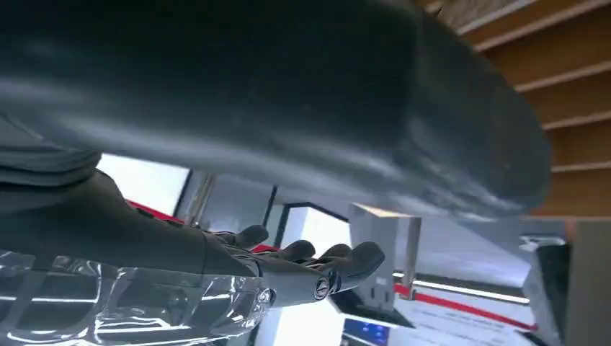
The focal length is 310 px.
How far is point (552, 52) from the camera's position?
0.454 feet

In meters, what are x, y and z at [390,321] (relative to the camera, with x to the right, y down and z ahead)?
(0.393, 0.684, 1.447)

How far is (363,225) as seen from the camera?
5.271 feet

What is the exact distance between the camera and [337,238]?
13.030 ft

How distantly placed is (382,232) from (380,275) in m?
0.212

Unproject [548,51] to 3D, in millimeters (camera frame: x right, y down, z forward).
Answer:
(110, -56, 140)

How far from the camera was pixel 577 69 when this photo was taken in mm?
126

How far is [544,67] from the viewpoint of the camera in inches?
5.43

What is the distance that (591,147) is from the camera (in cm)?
15.2

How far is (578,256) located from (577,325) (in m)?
0.059

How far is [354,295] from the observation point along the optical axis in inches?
56.81

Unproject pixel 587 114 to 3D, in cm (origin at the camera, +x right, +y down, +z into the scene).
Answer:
(12.6, -2.7, 13.8)

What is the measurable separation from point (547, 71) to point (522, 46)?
0.94 inches

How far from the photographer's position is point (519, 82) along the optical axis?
0.469 ft

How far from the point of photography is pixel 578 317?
0.234 m
